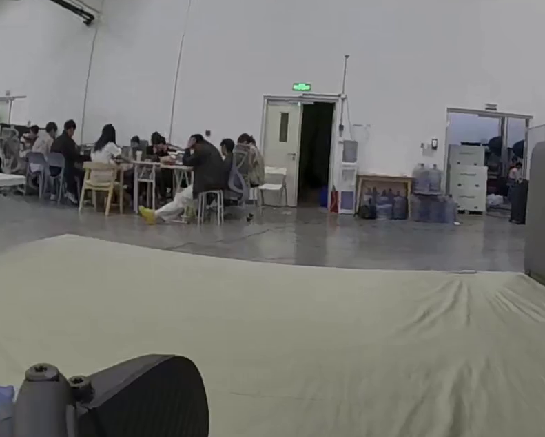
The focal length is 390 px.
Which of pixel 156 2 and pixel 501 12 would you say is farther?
pixel 156 2

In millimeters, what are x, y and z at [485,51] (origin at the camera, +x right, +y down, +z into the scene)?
(3866, -3188, 6124)

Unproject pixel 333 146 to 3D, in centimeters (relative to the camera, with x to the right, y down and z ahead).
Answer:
(109.7, -130.5, 704.7)

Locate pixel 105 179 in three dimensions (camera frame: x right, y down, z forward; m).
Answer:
(-2.434, -0.466, 5.469)

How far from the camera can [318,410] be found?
1.902ft

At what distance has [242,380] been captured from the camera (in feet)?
2.230

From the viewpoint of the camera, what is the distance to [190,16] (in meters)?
7.529

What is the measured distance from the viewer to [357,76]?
6.835 metres

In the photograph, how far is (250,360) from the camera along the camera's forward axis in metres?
0.755

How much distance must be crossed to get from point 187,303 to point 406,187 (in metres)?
5.993

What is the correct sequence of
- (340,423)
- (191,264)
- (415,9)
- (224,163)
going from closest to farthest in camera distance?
(340,423) → (191,264) → (224,163) → (415,9)

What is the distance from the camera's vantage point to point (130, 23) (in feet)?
25.939

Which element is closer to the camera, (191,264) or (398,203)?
(191,264)

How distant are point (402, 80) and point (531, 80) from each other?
8.513 ft

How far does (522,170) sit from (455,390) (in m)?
7.338

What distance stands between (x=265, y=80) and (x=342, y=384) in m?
7.234

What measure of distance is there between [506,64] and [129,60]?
7866 millimetres

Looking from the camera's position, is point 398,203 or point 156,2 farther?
point 156,2

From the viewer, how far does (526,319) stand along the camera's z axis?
0.825 m

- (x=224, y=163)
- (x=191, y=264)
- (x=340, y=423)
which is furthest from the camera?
(x=224, y=163)

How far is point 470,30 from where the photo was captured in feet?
20.142

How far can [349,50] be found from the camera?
22.340ft

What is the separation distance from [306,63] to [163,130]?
125.78 inches
